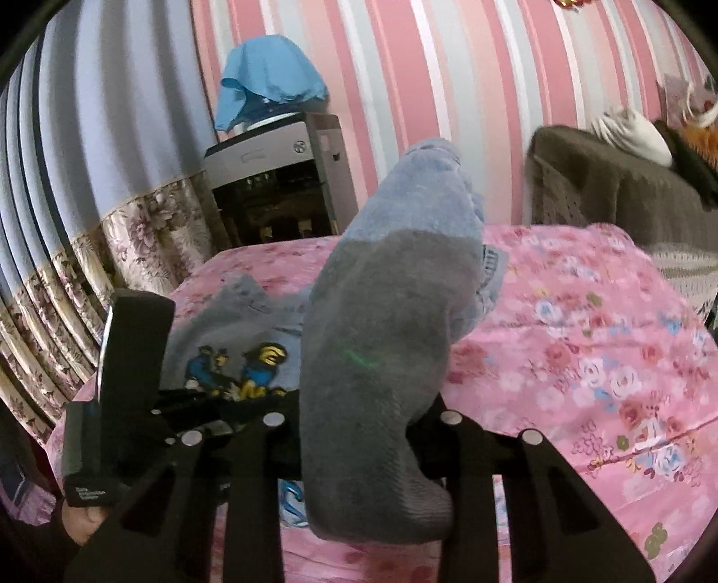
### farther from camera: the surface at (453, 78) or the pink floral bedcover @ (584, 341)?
Probably the surface at (453, 78).

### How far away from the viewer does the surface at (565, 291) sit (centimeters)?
The camera is 29.0 cm from the surface at (565, 291).

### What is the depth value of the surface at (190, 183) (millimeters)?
The camera is 749 mm from the surface at (190, 183).

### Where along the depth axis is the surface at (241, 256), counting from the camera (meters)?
I'd say 0.620 m.

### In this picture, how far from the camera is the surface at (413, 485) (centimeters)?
The depth is 6.1 cm.

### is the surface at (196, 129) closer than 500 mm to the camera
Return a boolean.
False

